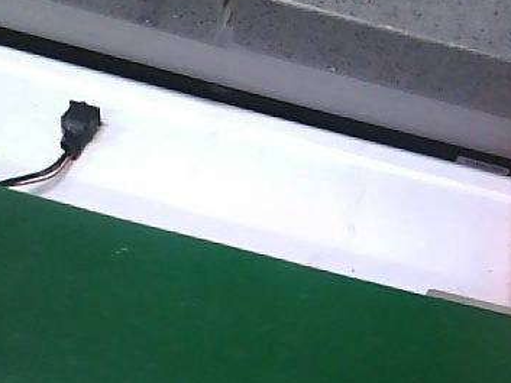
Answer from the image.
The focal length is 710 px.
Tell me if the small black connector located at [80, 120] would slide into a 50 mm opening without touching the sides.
yes
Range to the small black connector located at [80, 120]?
approx. 47 cm
